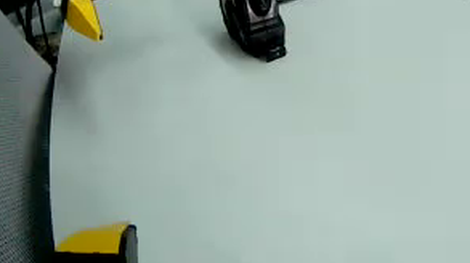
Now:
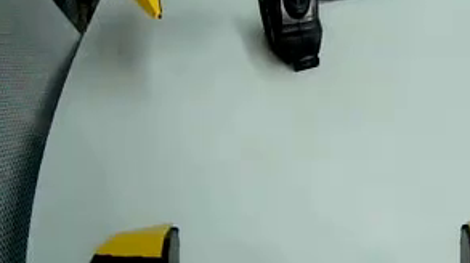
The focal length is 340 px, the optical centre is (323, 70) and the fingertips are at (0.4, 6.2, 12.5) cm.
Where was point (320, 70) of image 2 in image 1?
[287, 60]
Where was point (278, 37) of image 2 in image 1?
[247, 35]
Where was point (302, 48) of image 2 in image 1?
[269, 42]
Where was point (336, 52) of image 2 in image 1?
[297, 45]
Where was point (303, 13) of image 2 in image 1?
[267, 11]
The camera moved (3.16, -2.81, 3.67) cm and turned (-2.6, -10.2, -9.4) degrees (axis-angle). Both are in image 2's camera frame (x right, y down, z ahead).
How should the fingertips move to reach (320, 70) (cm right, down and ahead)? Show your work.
Match in image 1: (287, 60)
Lens distortion: small
Corrected for the turn = (287, 60) rotated by (2.6, 10.2, 9.4) degrees = (351, 44)
Parallax in x = 351 - 320 = 31 px
Pixels from centre = 351 - 323 = 28 px
Depth = (focal length * move right - pixels from centre * move ahead) / parallax = (340 * 3.16 - 28 * 3.67) / 31 = (1074.4 - 102.76) / 31 = 971.64 / 31 = 31.3 cm
Right of the camera = (x - centre x) * depth / focal length = (320 - 323) * 31.3 / 340 = -0.3 cm
Down from the camera = (y - centre y) * depth / focal length = (70 - 70) * 31.3 / 340 = 0.0 cm
Offset = (right, down, depth) - fingertips = (-0.3, 0.0, 31.3) - (0.4, 6.2, 12.5) = (-0.7, -6.2, 18.8) cm
If I closed now, would that point be between the fingertips? no
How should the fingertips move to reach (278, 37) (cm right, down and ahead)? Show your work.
Match in image 1: (247, 35)
Lens distortion: small
Corrected for the turn = (247, 35) rotated by (2.6, 10.2, 9.4) degrees = (316, 13)
Parallax in x = 316 - 278 = 38 px
Pixels from centre = 316 - 323 = -7 px
Depth = (focal length * move right - pixels from centre * move ahead) / parallax = (340 * 3.16 - (-7) * 3.67) / 38 = (1074.4 - (-25.69)) / 38 = 1100.09 / 38 = 28.9 cm
Right of the camera = (x - centre x) * depth / focal length = (278 - 323) * 28.9 / 340 = -3.8 cm
Down from the camera = (y - centre y) * depth / focal length = (37 - 70) * 28.9 / 340 = -2.8 cm
Offset = (right, down, depth) - fingertips = (-3.8, -2.8, 28.9) - (0.4, 6.2, 12.5) = (-4.2, -9.0, 16.4) cm
If I closed now, would that point be between the fingertips? no
